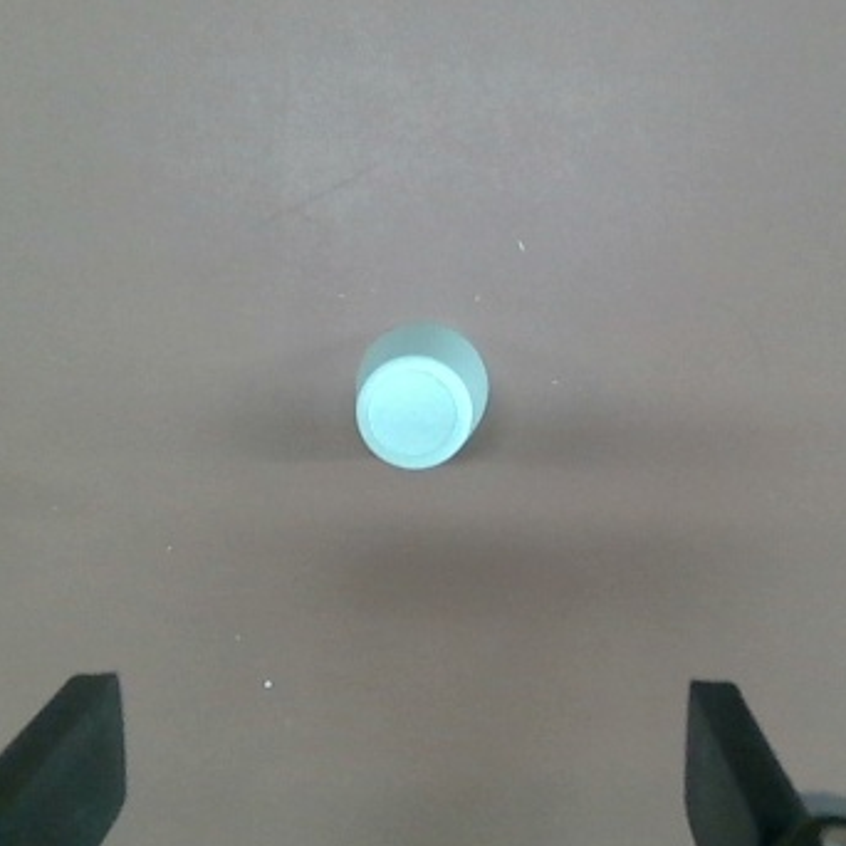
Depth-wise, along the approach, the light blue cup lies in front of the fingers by 302 millimetres.
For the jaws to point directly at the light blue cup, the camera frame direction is up.
